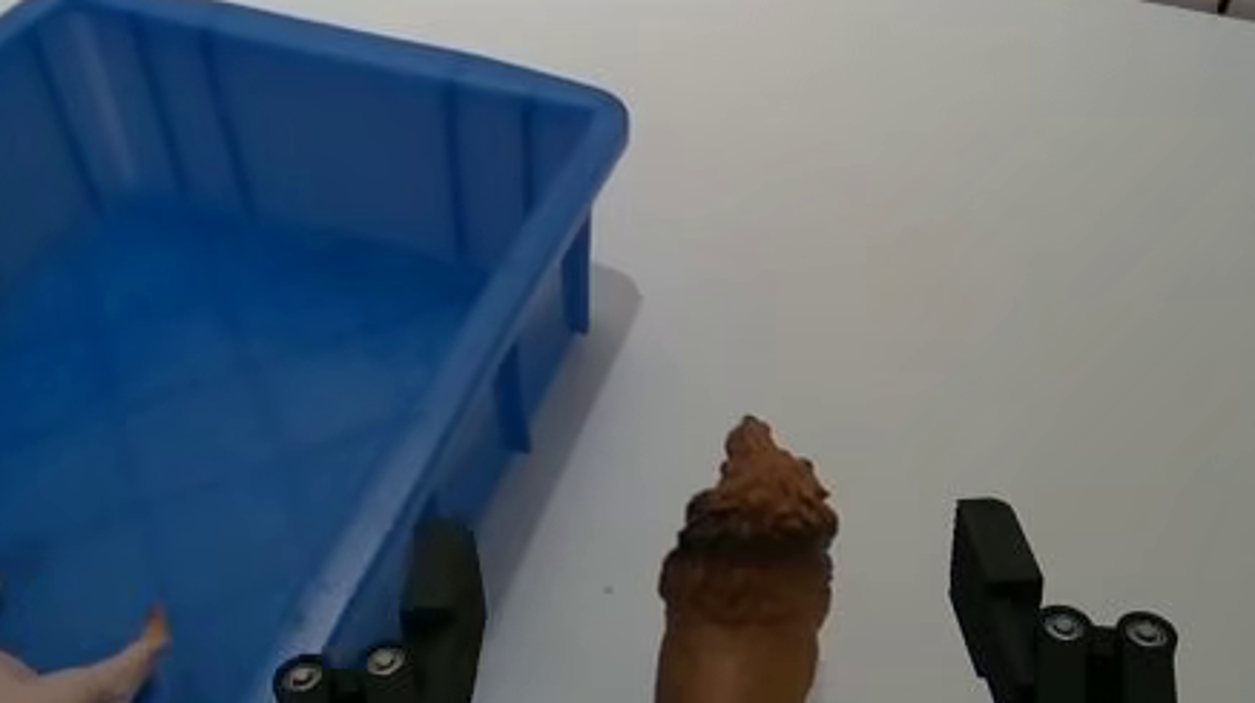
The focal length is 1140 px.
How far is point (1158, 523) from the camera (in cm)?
30.7
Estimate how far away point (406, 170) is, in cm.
33.2
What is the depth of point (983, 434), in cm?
32.6
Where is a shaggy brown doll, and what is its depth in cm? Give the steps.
Location: (750, 586)
Endpoints: (658, 593), (829, 608)
Apparent size = sqrt((829 - 658)**2 + (608 - 593)**2) = 172 px
Physical size ~ 3.4 cm
Distance from the camera = focal length * physical size / apparent size = 1140 * 3.4 / 172 = 22.5 cm
